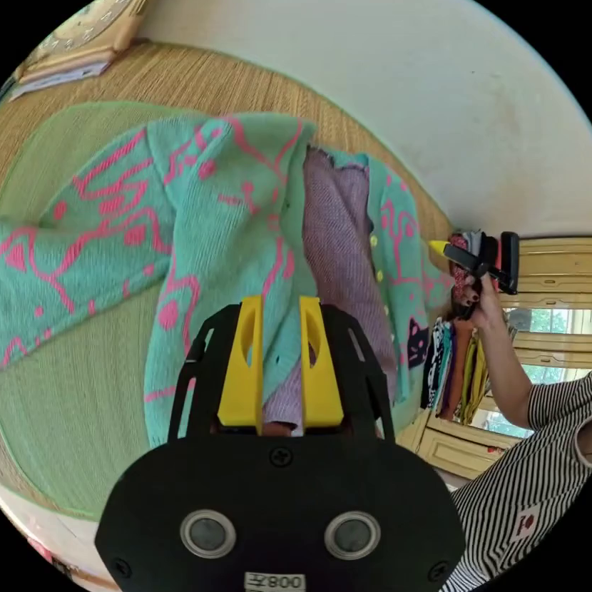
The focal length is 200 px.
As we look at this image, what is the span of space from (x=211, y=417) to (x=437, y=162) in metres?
0.818

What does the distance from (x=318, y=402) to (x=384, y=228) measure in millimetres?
400

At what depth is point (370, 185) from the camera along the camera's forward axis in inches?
13.13

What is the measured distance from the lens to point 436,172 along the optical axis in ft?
1.755

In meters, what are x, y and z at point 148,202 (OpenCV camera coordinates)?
(-0.146, -0.097, 0.156)

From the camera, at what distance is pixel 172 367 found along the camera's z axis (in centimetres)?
15.7

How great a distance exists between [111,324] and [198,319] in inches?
4.01

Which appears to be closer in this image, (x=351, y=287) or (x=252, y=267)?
(x=252, y=267)

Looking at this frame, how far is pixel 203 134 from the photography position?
162 millimetres

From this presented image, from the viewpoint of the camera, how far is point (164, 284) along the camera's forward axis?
166mm

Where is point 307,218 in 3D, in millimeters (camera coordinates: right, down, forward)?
(17, -114, 285)

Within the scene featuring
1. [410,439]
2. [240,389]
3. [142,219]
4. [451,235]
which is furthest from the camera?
[410,439]

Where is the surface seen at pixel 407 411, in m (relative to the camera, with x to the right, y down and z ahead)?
(0.370, 0.365, 0.533)

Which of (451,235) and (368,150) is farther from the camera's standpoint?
(451,235)

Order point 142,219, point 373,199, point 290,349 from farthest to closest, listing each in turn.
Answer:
point 373,199 → point 290,349 → point 142,219

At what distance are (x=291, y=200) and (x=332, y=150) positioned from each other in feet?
0.528

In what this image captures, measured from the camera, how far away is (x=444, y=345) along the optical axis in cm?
60.1

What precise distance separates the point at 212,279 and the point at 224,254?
25 mm

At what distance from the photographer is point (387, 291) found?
0.401m

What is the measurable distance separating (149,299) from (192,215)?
9.9 centimetres

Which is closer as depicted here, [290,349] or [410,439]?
[290,349]

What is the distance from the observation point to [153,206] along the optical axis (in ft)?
0.517

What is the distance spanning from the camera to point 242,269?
7.72 inches
